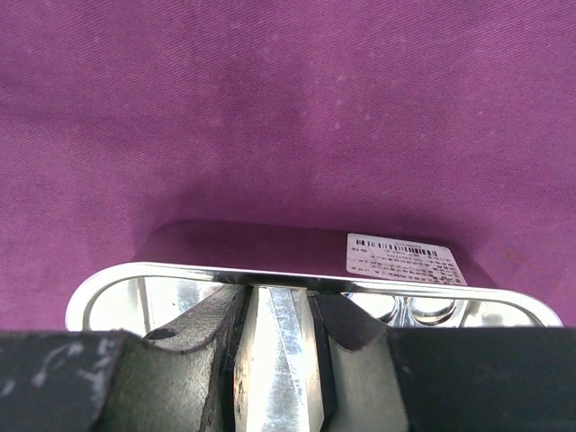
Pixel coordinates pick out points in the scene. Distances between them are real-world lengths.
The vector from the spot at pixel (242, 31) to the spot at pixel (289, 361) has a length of 5.4 inches.
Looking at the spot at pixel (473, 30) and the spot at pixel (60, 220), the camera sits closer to the spot at pixel (473, 30).
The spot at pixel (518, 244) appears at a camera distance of 5.6 inches.
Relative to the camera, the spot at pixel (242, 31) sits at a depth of 4.4 inches.
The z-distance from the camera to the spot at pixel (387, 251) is 5.0 inches.
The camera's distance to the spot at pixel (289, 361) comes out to 6.4 inches.
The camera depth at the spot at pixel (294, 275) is 4.2 inches.
